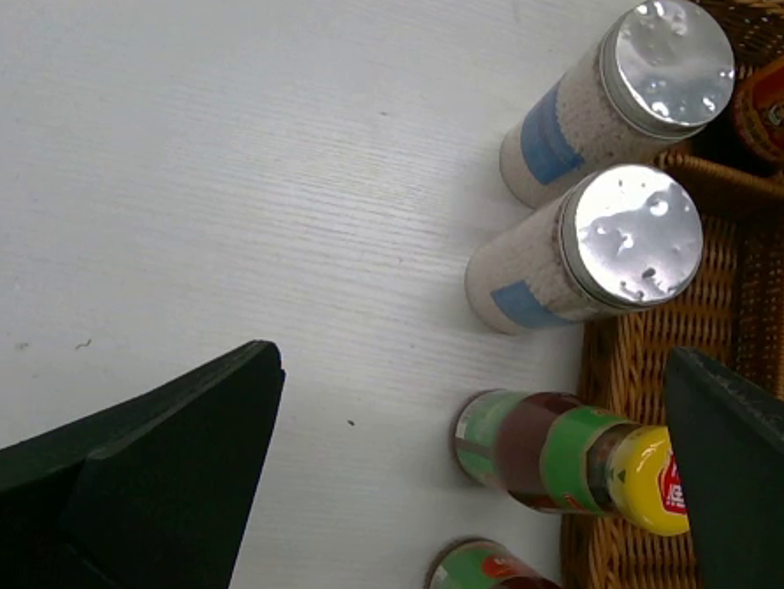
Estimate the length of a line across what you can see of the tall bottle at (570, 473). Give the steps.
True size ≈ 4.2 cm
Endpoints: (563, 513), (585, 404)
Size in the image = sqrt((585 - 563)^2 + (513 - 404)^2) = 111 px
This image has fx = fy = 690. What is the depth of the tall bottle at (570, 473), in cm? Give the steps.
Depth = focal length * true size / size in the image = 690 * 4.2 / 111 = 26.1 cm
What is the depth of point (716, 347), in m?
0.436
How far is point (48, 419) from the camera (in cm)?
32.7
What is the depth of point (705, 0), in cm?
41.4
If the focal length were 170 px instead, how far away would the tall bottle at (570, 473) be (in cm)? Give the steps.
Depth = focal length * true size / size in the image = 170 * 4.2 / 111 = 6.4 cm
